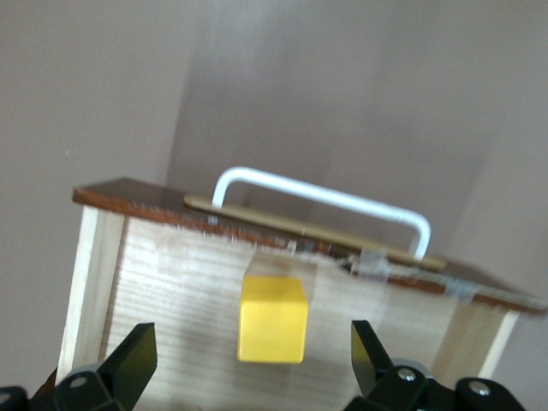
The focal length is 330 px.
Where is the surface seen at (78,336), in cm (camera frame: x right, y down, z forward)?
(-14.2, 9.3, 23.6)

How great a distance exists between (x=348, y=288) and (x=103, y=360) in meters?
0.225

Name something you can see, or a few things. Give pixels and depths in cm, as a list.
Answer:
- white handle (322,196): 23.8 cm
- block (273,319): 23.5 cm

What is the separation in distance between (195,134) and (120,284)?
0.574 ft

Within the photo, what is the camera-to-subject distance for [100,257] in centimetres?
24.0

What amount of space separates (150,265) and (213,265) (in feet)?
0.173

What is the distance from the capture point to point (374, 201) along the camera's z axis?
1.288 ft

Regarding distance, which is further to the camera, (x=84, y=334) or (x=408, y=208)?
(x=408, y=208)

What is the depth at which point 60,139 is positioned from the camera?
1.188ft

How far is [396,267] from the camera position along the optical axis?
0.728ft

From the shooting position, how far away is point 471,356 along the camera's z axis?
269mm

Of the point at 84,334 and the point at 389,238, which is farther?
the point at 389,238

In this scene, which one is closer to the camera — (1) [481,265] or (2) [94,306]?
(2) [94,306]

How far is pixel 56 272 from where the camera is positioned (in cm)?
40.0

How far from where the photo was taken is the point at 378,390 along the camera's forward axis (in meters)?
0.098

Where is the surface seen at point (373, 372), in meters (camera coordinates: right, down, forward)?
(0.034, 0.058, 0.115)

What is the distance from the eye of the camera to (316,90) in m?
0.358

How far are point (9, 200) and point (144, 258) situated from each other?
0.737 ft
